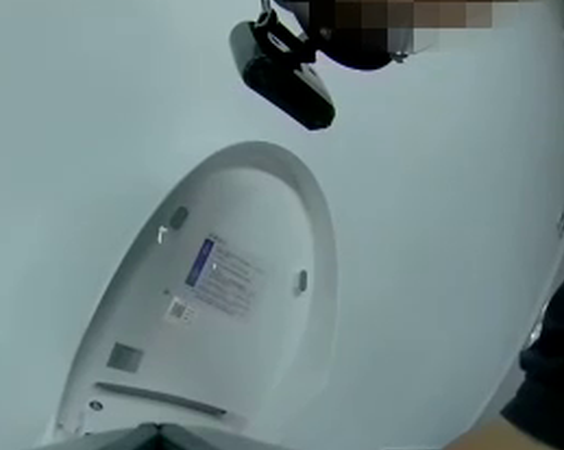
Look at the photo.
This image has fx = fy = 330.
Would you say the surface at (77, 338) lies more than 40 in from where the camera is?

no

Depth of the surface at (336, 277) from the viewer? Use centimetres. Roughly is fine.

approximately 62 cm

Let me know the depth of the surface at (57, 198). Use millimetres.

approximately 432 mm

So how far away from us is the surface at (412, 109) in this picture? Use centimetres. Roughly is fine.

approximately 82 cm

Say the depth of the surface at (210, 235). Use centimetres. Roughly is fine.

approximately 51 cm

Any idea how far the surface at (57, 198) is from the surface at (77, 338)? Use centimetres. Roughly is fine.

approximately 26 cm

